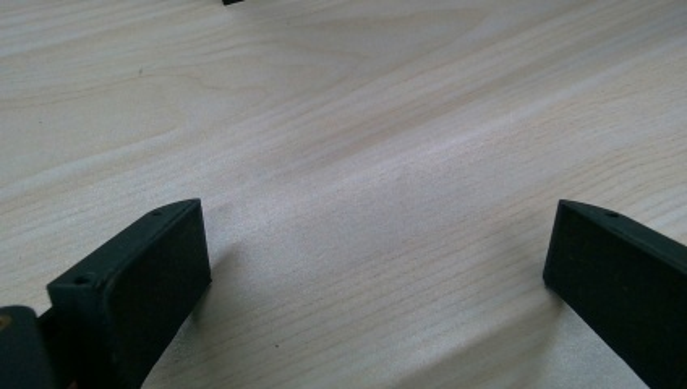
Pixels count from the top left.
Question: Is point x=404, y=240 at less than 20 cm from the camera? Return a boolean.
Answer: True

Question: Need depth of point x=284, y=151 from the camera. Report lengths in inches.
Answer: Close to 6.2 in.

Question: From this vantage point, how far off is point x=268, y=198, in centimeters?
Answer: About 14.7 cm from the camera.

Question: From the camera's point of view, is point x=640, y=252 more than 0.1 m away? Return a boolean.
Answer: False

